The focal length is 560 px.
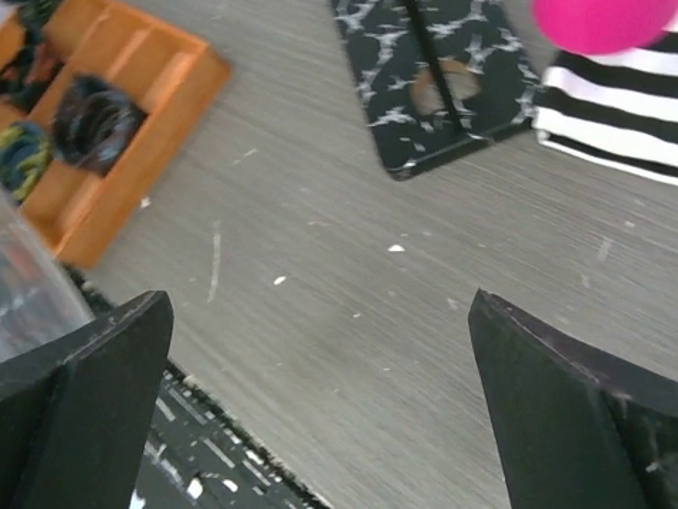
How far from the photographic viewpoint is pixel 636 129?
0.397 metres

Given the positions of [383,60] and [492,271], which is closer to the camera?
[492,271]

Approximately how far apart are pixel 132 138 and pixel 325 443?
340 mm

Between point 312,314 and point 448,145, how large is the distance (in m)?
0.176

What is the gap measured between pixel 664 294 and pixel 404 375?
0.186 meters

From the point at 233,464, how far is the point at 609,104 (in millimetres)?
403

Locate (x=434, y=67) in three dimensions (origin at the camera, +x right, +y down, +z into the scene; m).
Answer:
(0.062, -0.122, 0.359)

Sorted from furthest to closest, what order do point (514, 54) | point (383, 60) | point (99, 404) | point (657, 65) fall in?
1. point (383, 60)
2. point (514, 54)
3. point (657, 65)
4. point (99, 404)

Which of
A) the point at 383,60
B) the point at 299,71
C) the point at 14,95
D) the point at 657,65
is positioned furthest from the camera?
the point at 14,95

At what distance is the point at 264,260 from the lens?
19.61 inches

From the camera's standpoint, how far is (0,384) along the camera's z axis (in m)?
0.082

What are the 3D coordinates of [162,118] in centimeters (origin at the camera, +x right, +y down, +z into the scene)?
(-17.5, -13.5, 54.4)

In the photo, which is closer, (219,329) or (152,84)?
(219,329)

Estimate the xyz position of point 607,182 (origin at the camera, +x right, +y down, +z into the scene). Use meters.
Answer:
(0.196, -0.053, 0.406)

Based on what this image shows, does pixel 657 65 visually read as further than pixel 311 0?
No

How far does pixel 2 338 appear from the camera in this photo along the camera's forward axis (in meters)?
0.198

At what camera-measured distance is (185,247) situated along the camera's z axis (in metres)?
0.537

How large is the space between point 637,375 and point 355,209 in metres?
0.396

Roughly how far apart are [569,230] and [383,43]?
9.07 inches

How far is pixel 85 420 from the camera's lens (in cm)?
9.7

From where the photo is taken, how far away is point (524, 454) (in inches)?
4.41

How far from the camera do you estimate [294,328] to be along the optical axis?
46.9cm

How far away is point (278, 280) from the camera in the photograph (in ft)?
1.597
